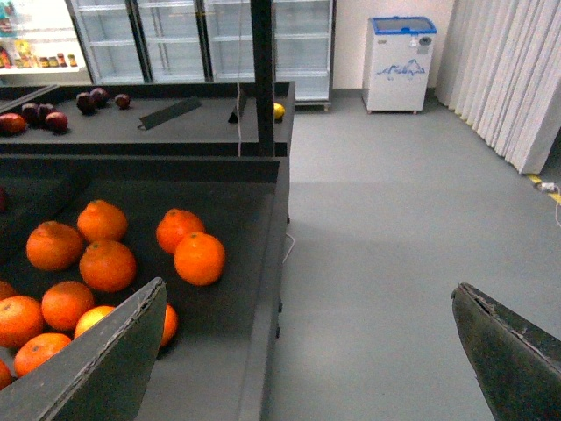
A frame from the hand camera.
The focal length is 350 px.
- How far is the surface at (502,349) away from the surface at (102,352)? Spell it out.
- Nine centimetres
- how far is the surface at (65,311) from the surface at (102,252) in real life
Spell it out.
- Eleven centimetres
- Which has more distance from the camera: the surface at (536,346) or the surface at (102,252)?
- The surface at (102,252)
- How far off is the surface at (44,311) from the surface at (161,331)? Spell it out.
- Fifty-five centimetres
